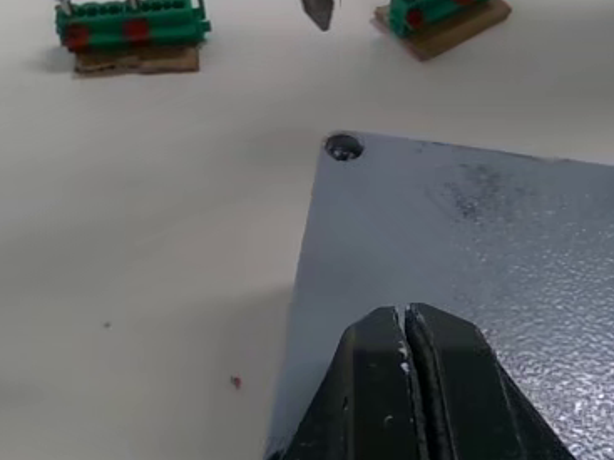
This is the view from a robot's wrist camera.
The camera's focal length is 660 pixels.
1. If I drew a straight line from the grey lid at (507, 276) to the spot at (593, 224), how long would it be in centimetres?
2.1cm
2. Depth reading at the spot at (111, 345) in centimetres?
16.9cm
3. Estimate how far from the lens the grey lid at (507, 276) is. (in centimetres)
11.6cm
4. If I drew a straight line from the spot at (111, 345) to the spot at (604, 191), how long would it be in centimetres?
12.2cm
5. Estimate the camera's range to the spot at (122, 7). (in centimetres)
22.2cm
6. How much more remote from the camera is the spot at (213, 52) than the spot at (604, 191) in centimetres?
11.1cm
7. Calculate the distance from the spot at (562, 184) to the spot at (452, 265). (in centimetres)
3.0cm
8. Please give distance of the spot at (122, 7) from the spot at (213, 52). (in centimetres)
3.3cm
